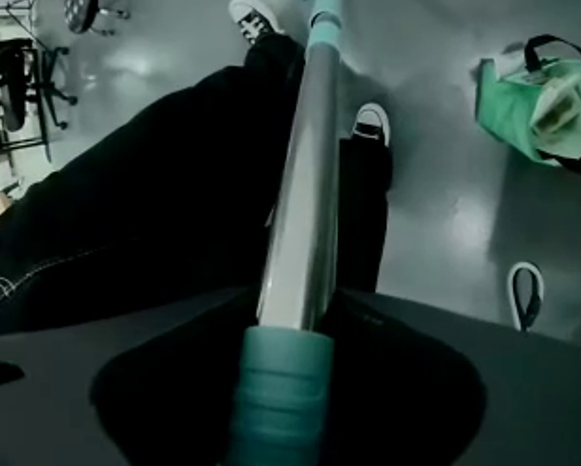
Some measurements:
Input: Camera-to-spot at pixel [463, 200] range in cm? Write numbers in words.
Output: Seventy-three centimetres.
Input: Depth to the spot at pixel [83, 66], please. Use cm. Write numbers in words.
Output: One hundred thirty-eight centimetres.
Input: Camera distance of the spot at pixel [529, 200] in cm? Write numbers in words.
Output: Sixty-four centimetres.
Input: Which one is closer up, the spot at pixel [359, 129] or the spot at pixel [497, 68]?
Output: The spot at pixel [497, 68].
